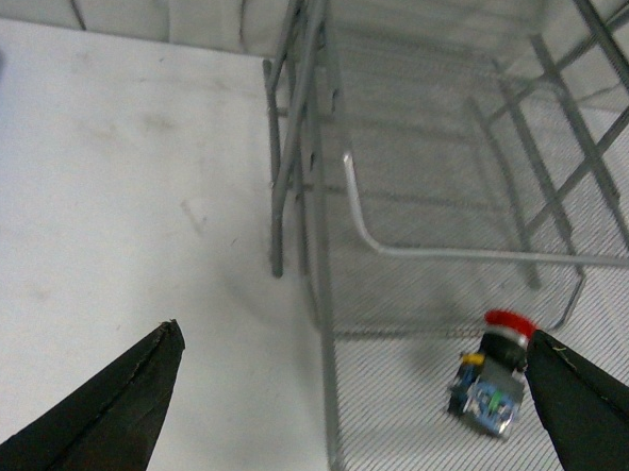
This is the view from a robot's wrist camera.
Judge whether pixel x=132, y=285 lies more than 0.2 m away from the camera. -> yep
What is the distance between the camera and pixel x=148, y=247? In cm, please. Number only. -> 36.2
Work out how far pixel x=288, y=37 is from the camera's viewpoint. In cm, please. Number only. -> 39.6
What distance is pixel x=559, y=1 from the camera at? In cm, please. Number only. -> 40.1
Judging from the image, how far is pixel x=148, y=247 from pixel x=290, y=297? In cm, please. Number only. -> 12.9
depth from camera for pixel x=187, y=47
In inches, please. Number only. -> 18.9
